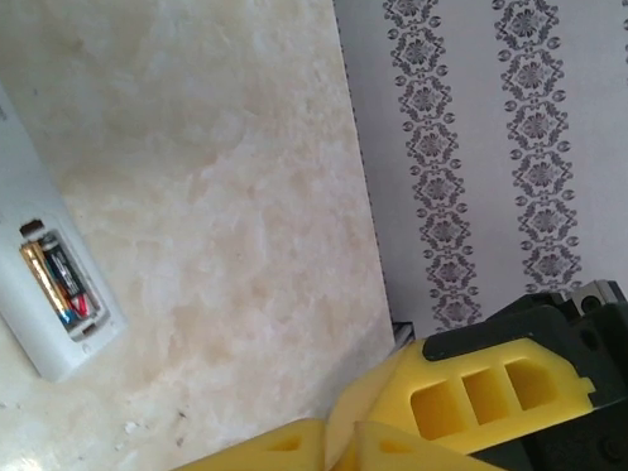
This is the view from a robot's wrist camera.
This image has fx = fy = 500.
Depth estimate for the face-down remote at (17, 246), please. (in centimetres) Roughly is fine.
22 centimetres.
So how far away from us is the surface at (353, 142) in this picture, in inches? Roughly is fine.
24 inches.
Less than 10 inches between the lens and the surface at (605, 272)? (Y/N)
N.
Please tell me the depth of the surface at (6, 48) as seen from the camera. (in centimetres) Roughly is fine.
25 centimetres.
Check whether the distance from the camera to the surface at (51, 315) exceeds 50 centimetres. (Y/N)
N.
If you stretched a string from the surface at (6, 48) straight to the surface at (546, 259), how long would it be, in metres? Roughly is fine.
0.60 metres.
